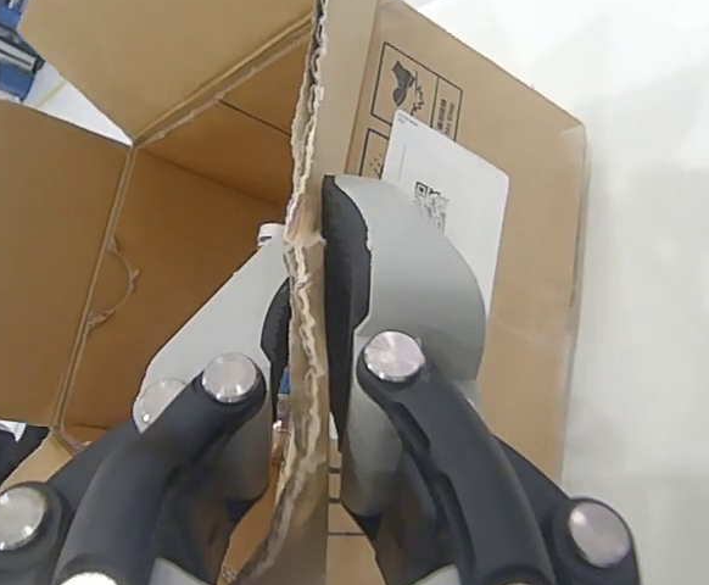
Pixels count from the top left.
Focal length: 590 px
Depth order question: does the surface at column 637, row 34 come after the surface at column 671, row 539 going away from the camera? Reply YES or NO.
YES.
Depth order question: does the surface at column 463, row 478 come after the surface at column 692, row 265 going away from the camera? Reply YES or NO.
NO.
Depth order question: does the surface at column 641, row 1 come after the surface at column 388, row 510 going away from the camera? Reply YES or NO.
YES.
From this vantage point, how far off is the surface at column 109, row 262? Report lengths in cm. No need to be exact. Say it as you would aloud.
Forty-eight centimetres.
